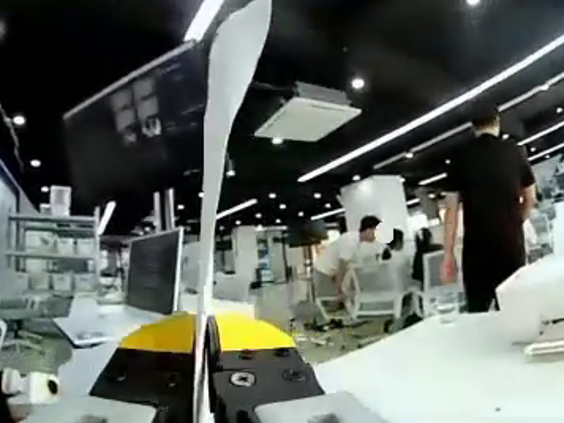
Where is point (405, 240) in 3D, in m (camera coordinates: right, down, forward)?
(1.248, 0.317, 3.198)

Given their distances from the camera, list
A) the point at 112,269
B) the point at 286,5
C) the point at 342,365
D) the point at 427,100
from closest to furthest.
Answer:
1. the point at 342,365
2. the point at 286,5
3. the point at 427,100
4. the point at 112,269

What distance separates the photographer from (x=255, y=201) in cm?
533.6

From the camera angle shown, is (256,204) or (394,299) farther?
(256,204)

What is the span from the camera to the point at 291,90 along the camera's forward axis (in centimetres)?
307.3

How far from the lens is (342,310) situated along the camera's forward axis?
3.283 m

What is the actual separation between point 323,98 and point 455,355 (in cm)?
289.7

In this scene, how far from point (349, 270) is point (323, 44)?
2114 millimetres

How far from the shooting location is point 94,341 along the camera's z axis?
0.562 m

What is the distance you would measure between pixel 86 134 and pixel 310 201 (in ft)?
15.804

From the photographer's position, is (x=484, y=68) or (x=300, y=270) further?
(x=300, y=270)

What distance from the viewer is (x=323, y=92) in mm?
3202

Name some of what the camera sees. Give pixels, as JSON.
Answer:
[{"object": "thin white blade", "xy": [229, 81]}]

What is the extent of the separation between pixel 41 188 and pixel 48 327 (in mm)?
2611

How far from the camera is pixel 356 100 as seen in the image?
372.4 cm

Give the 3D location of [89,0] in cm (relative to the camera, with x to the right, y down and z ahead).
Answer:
(-134.0, -153.0, 175.9)

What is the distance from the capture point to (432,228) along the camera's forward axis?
10.013ft

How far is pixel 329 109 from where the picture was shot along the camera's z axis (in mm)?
3262
